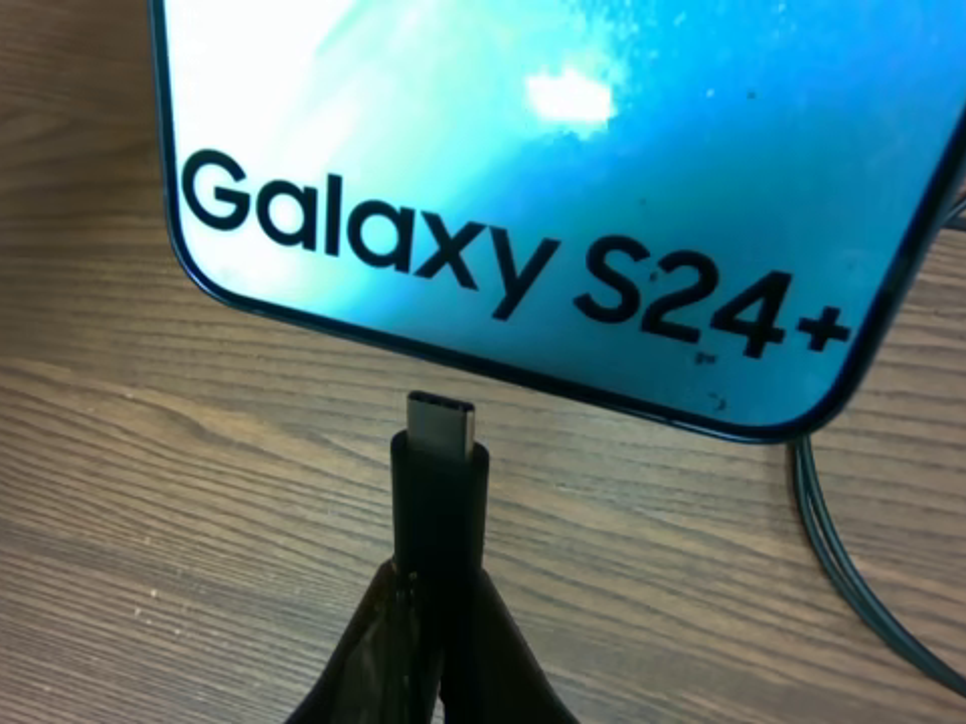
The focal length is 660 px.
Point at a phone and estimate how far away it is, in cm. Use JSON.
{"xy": [598, 200], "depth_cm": 5.8}
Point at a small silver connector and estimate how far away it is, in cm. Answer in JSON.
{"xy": [441, 419], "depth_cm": 8.0}
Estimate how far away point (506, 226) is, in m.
0.061
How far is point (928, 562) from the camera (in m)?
0.260
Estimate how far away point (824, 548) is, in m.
0.259
